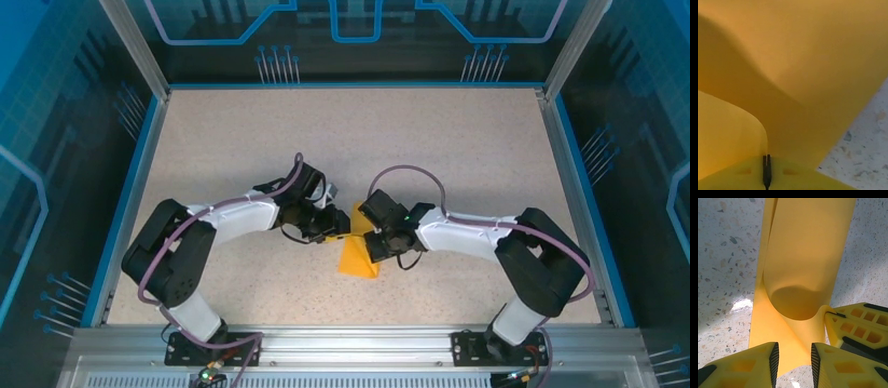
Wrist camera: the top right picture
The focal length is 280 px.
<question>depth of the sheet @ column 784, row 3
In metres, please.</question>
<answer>Approx. 0.094 metres</answer>
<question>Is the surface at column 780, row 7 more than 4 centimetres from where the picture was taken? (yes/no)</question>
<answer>Yes</answer>
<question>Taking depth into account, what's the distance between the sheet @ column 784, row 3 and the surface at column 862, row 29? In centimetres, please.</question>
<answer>Approx. 2.8 centimetres</answer>
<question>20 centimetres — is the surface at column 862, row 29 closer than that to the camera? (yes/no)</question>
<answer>Yes</answer>
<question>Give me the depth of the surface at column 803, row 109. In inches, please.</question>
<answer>Approx. 4.0 inches</answer>
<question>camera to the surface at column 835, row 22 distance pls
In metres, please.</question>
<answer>Approx. 0.096 metres</answer>
